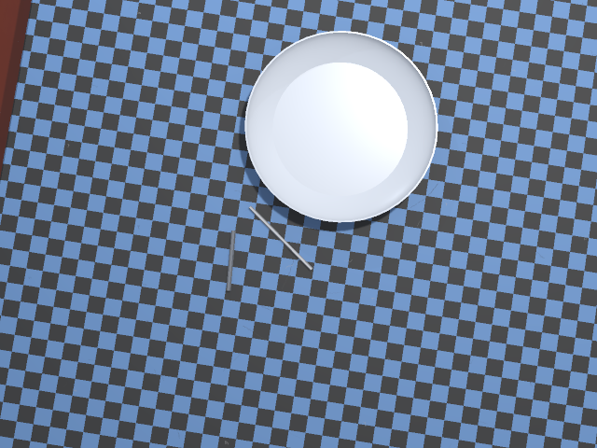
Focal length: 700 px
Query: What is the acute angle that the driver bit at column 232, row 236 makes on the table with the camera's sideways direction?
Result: 85°
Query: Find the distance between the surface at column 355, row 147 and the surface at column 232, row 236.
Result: 14.0cm
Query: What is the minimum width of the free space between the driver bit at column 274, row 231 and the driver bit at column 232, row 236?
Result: 2.3cm
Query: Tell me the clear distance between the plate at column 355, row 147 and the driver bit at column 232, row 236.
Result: 5.1cm
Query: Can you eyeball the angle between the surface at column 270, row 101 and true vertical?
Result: 66°
